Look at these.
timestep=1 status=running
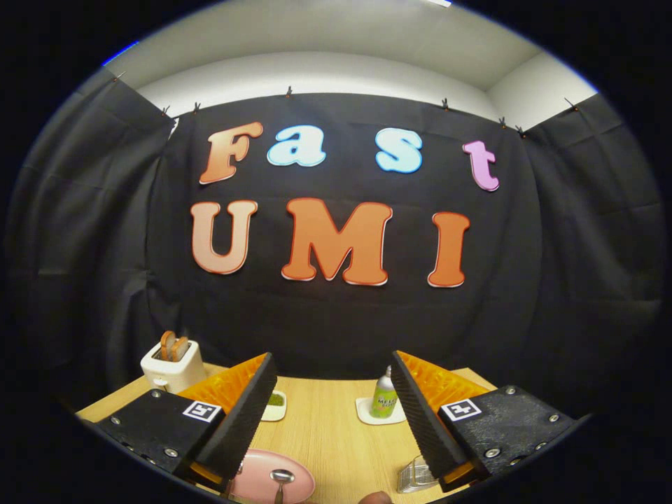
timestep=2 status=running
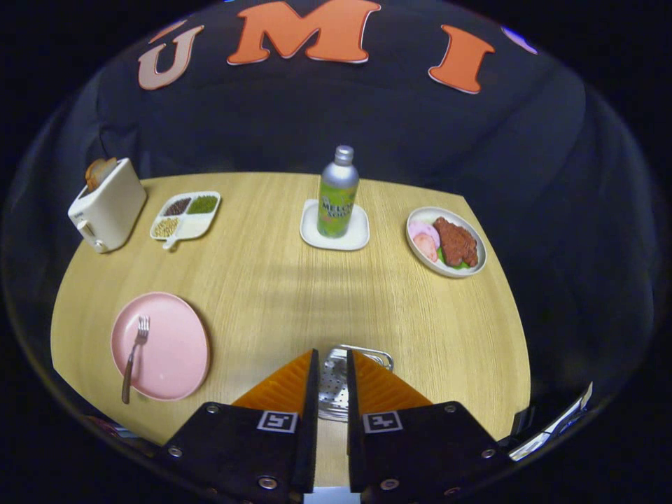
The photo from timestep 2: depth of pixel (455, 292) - 15 in
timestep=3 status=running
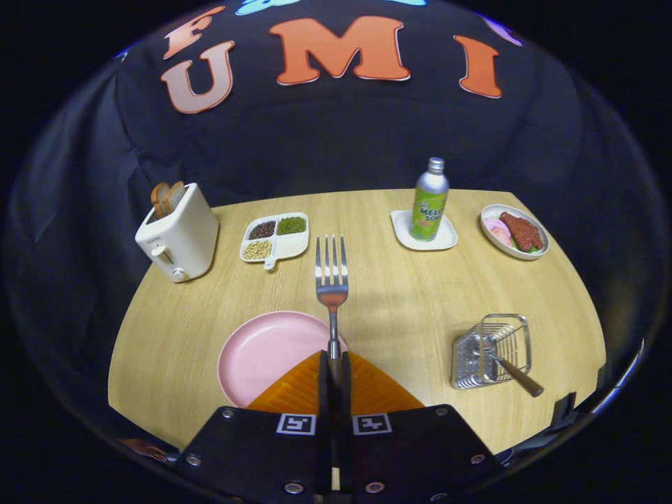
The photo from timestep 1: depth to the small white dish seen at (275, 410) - 16 in
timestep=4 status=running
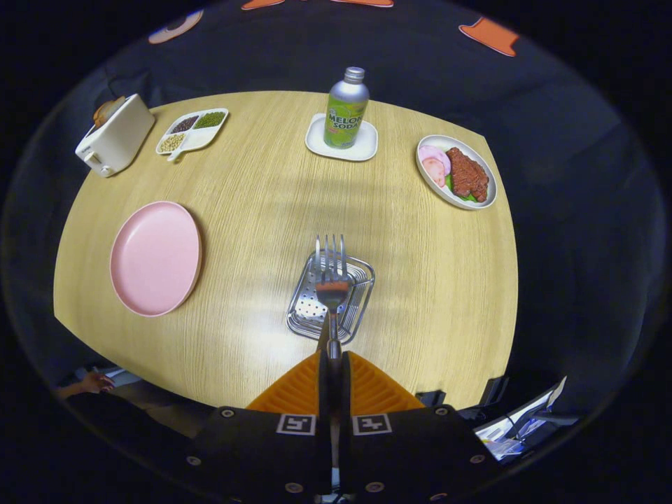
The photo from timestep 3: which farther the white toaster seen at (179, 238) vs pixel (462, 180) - pixel (462, 180)
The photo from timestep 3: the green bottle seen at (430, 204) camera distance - 15 in
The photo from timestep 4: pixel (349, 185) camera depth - 15 in
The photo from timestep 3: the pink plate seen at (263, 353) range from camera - 12 in
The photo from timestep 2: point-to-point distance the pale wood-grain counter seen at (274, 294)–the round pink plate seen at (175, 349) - 8 in
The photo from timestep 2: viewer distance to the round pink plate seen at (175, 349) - 10 in
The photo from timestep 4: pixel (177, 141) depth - 14 in
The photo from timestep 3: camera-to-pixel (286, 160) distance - 26 in
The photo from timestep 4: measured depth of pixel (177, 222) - 12 in
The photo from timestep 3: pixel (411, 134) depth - 22 in
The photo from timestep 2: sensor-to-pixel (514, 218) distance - 22 in
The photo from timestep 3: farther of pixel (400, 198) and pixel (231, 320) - pixel (400, 198)
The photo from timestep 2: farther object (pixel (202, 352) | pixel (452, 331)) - pixel (452, 331)
